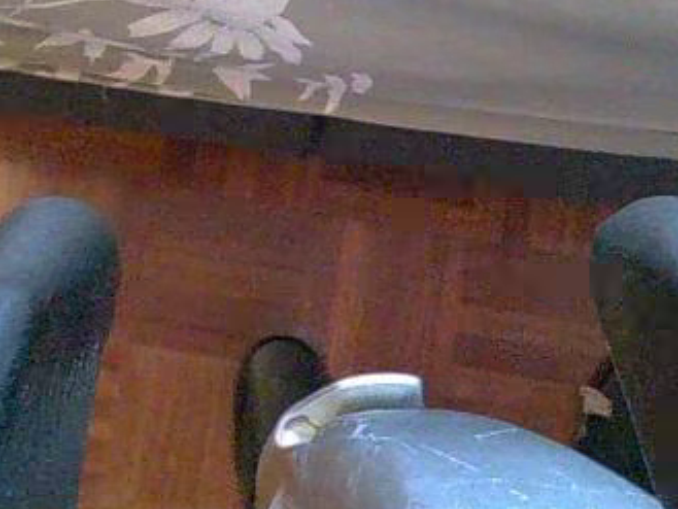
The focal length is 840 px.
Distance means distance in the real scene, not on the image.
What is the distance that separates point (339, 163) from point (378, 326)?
0.441ft

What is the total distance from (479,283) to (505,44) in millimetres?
353

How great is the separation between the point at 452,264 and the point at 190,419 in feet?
0.79

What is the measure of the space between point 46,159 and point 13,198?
40 mm

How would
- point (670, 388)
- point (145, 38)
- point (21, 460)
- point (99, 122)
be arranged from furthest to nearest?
point (99, 122), point (145, 38), point (670, 388), point (21, 460)

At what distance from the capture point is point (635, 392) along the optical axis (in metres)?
0.10

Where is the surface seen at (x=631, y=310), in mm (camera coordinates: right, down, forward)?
(33, 6, 98)

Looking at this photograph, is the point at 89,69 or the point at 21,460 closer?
the point at 21,460

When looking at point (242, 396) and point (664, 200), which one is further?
point (242, 396)

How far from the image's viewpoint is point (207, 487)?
0.64m

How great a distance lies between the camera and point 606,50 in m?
0.34

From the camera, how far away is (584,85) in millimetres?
373

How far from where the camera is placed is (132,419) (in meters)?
0.64

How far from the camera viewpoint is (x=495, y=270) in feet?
2.23

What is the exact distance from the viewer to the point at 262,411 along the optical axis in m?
0.59

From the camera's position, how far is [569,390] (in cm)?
68.1

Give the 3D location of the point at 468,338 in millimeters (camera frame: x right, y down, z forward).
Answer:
(102, 67, 675)

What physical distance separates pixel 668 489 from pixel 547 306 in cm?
60.7

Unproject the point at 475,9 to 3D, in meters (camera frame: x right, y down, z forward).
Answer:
(0.053, -0.097, 0.323)

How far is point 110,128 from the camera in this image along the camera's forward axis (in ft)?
2.11

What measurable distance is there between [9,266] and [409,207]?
0.61 meters

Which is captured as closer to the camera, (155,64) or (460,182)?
(155,64)

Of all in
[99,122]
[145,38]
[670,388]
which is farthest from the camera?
[99,122]
